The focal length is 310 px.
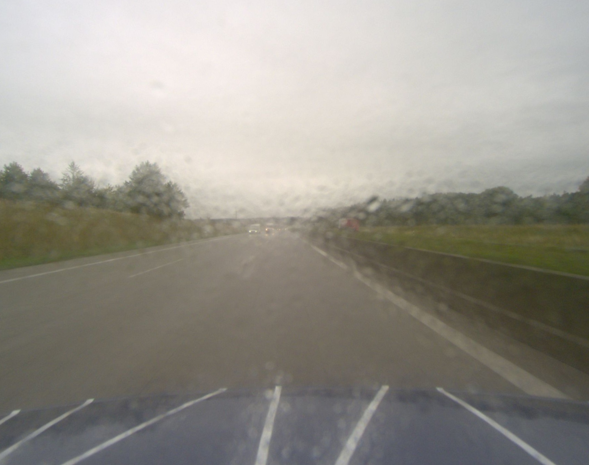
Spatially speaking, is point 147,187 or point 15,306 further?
point 147,187

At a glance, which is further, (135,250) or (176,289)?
(135,250)

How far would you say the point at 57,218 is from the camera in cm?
2784

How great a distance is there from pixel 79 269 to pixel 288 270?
30.9 feet

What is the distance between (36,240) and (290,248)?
660 inches

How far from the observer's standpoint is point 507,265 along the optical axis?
6.27m

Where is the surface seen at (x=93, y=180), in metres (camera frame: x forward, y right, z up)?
(60.24, -40.27, 10.37)

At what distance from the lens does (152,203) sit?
52.6 metres

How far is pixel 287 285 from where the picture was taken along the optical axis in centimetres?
867

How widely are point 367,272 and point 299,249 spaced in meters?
10.2

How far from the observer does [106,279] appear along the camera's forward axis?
10233mm

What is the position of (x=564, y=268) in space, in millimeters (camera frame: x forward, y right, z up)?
(5767, 4693, -632)

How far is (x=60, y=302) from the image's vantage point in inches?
286

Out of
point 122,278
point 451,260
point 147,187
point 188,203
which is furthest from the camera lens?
point 188,203

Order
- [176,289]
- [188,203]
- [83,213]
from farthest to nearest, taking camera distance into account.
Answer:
1. [188,203]
2. [83,213]
3. [176,289]

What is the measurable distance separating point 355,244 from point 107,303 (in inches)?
368

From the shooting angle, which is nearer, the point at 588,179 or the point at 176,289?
the point at 176,289

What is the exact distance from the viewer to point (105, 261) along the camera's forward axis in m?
16.4

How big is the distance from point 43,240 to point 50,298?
1710 cm

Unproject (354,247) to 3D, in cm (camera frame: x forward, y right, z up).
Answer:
(1350, 245, -65)

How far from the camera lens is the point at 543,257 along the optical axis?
274 inches

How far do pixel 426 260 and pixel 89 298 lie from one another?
7948 millimetres

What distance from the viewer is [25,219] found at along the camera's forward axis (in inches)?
865
